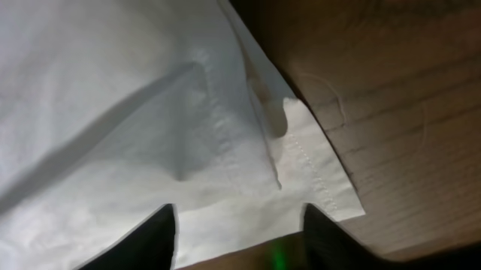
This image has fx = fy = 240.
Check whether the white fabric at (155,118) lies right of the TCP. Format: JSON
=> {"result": false}
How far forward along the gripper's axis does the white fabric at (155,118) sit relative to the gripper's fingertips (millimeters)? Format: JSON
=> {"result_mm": 48}
